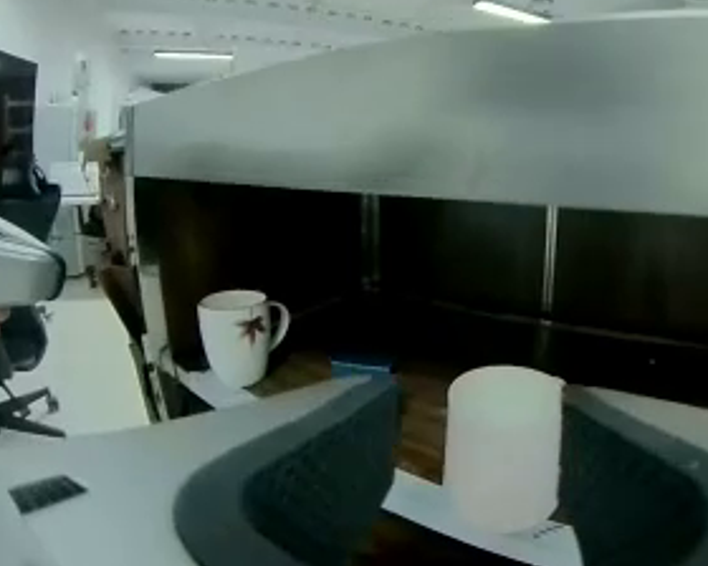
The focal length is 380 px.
- What's the camera's distance to the spot at column 395, row 77? In cm, please. Tell me briefly.
- The depth is 16.8 centimetres.
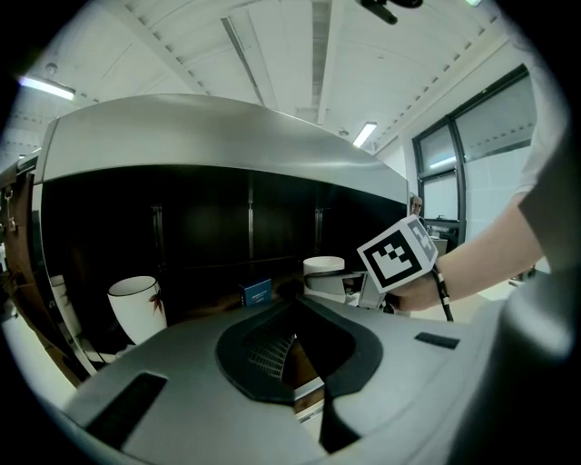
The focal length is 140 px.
- What's the camera's distance to the spot at column 268, row 112? In cm, please. Tell me briefly.
- The depth is 11.9 centimetres.
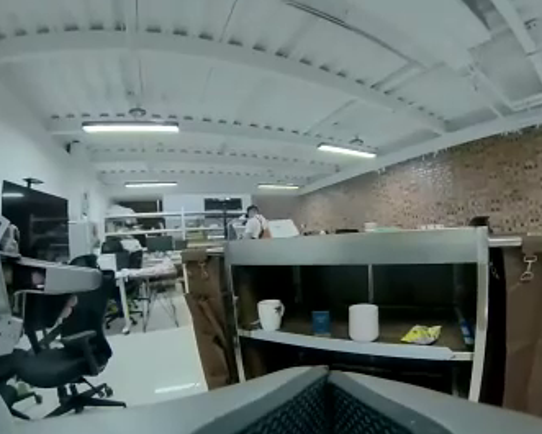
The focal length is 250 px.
- What's the camera's distance to the cup at column 364, row 323? In cm, please. Tell me briefly.
- The depth is 59.0 centimetres.
